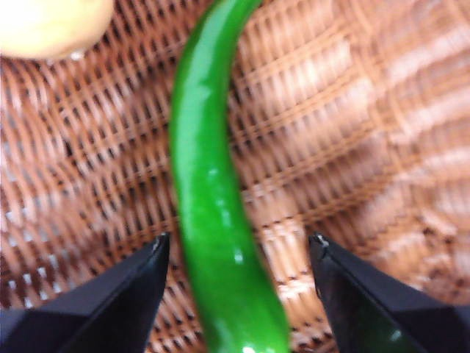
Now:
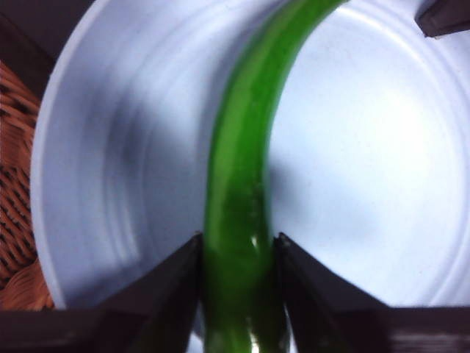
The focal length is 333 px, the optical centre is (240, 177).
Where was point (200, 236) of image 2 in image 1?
on the gripper
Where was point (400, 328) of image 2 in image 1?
on the gripper
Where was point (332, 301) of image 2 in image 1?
on the gripper
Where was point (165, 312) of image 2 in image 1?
on the gripper
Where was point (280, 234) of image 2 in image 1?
on the gripper
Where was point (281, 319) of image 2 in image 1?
on the gripper
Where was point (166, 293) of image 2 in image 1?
on the gripper
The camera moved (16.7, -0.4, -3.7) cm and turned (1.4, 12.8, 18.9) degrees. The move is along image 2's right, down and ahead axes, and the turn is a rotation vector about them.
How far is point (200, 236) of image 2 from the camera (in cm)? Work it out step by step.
In image 1: it moves with the camera, so can't triangulate
Estimated depth ≈ 12.6 cm
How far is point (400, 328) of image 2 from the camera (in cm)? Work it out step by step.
In image 1: it moves with the camera, so can't triangulate
Estimated depth ≈ 5.3 cm
